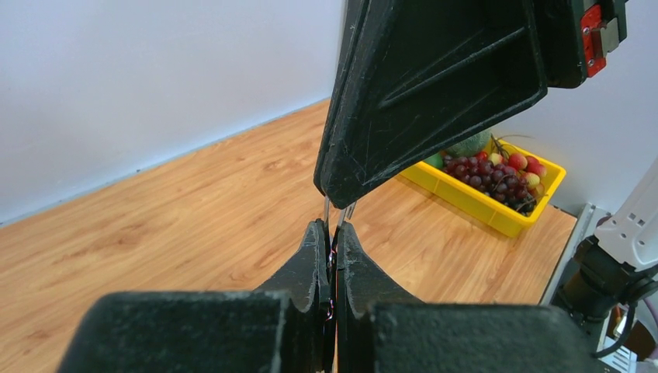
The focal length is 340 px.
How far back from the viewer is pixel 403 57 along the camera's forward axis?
0.337 feet

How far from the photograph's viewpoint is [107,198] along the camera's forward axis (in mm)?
612

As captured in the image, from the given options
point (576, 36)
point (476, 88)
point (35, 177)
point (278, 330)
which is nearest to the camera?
point (278, 330)

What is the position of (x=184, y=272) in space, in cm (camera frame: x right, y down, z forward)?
(-23.0, 12.6, 51.0)

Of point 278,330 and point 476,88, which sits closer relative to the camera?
point 278,330

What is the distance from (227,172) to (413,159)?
642mm

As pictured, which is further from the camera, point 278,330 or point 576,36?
point 576,36

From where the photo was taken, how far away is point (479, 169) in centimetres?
67.3

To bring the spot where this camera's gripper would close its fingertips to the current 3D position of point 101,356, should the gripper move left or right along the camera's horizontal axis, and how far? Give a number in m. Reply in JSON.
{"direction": "left", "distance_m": 0.021}

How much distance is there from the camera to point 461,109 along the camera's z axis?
11.6 cm

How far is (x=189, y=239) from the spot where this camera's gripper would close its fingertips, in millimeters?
480

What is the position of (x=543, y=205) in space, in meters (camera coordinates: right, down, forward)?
(0.390, 0.029, 0.622)

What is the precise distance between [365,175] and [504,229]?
607 millimetres

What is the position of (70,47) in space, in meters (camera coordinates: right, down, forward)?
(-0.417, -0.225, 0.523)

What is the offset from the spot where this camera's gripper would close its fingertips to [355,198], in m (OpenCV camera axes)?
(0.009, -0.014, -0.034)

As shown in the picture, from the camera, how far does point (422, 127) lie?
11.4cm

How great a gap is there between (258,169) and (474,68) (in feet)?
2.13

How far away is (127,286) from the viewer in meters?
0.48

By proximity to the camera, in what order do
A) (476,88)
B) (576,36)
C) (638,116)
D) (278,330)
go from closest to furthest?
(278,330) → (576,36) → (476,88) → (638,116)

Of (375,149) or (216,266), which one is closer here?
(375,149)

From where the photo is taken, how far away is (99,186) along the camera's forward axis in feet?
2.11

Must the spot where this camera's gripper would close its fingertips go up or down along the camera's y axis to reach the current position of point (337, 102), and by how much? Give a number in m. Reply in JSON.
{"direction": "up", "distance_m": 0.047}

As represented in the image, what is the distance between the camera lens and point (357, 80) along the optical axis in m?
0.10

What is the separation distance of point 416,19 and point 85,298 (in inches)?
21.90

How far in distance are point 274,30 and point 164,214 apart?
489 mm

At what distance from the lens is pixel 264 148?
788mm

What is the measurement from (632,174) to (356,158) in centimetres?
81.0
